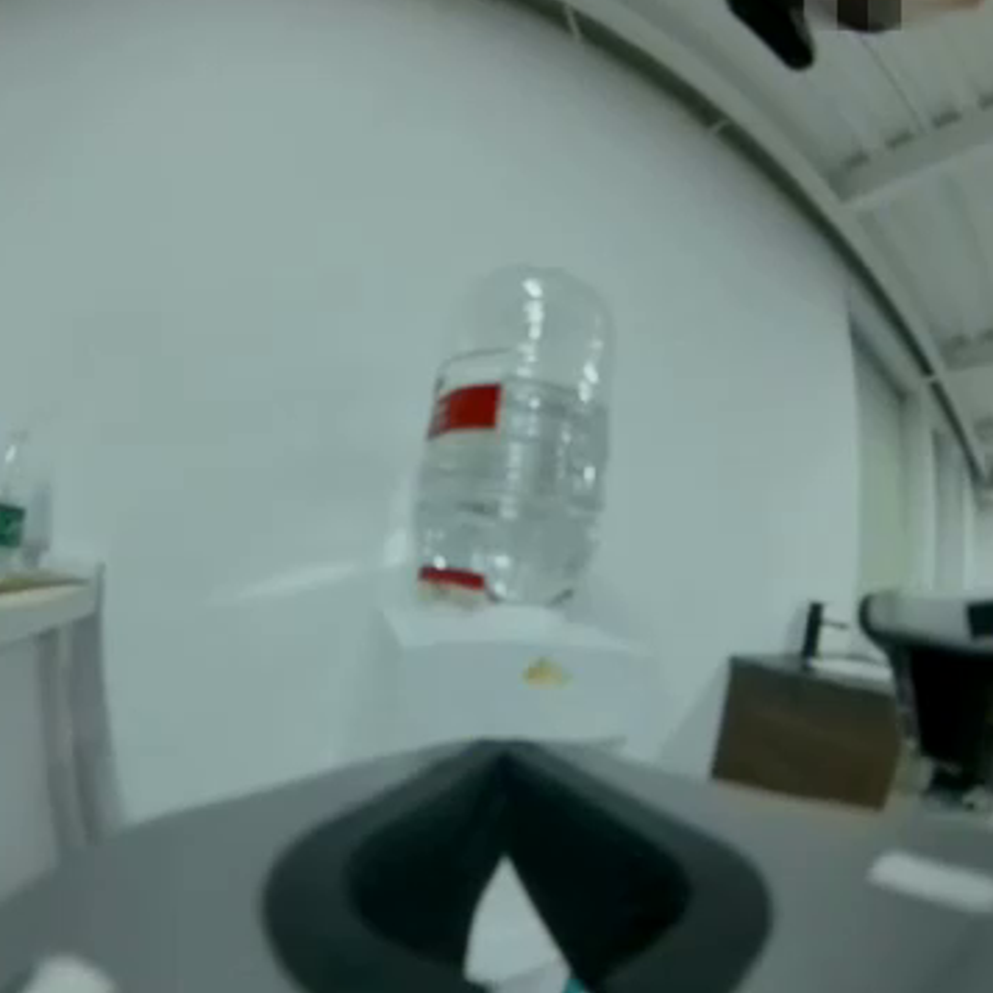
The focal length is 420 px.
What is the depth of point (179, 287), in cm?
53.7
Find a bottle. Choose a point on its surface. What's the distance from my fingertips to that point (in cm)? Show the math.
Where the fingertips would meet: at (526, 725), depth ≈ 11.0 cm
Bottle: at (510, 488), depth ≈ 45.1 cm
Ahead = object depth - fingertip depth = 45.1 - 11.0 = 34.1 cm
Right of the fingertips ≈ 0.6 cm
Down from the fingertips ≈ -10.1 cm
Distance = √(ahead² + right² + down²) = √(34.1² + 0.6² + (-10.1)²) = 35.6 cm
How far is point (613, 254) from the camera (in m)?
0.90
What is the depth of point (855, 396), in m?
1.45
